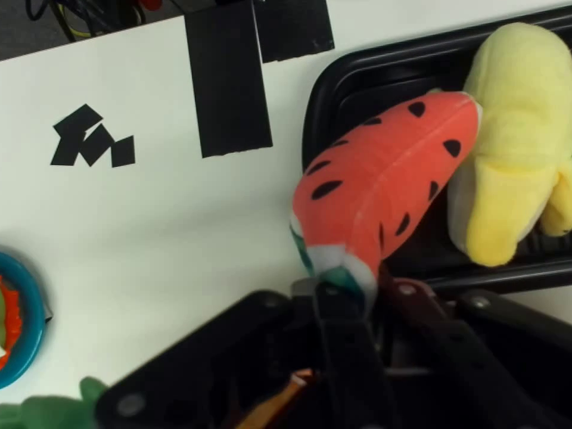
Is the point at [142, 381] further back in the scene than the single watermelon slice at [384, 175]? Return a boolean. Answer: False
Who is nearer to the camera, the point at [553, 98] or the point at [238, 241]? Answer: point at [553, 98]
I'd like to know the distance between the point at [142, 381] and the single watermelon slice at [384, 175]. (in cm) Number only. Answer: 10.3
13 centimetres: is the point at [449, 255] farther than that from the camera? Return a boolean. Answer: True
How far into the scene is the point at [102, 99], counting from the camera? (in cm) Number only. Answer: 31.3
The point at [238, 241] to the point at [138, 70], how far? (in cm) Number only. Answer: 14.5
